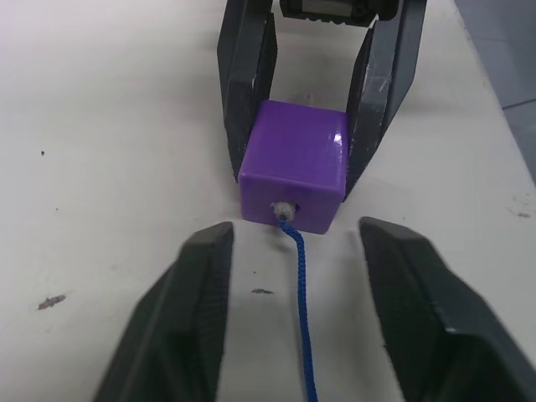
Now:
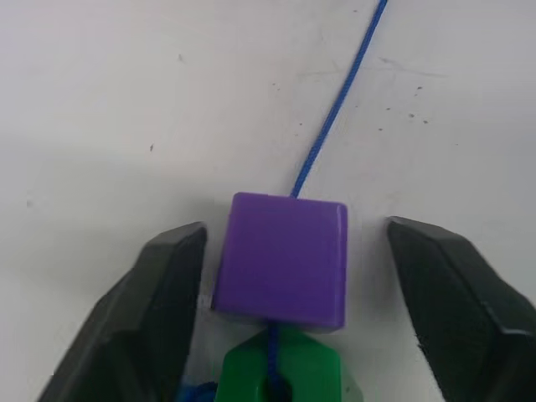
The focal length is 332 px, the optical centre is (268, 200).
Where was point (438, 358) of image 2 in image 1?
on the gripper
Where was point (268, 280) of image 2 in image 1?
moved
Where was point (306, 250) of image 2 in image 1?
moved
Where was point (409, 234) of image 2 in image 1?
on the gripper
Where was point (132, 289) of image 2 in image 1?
on the gripper
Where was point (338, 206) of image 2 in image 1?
moved
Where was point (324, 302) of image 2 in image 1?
moved
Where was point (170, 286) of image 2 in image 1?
on the gripper
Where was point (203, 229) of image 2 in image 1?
on the gripper
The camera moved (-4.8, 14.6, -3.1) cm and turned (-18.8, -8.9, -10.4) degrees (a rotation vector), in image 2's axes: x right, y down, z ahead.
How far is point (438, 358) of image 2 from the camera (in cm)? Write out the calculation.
Same point in image 1: it moves with the camera, so can't triangulate
Estimated depth ≈ 7.2 cm
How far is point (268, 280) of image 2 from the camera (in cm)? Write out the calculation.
Same point in image 1: it moved, so can't triangulate
Estimated depth ≈ 7.5 cm
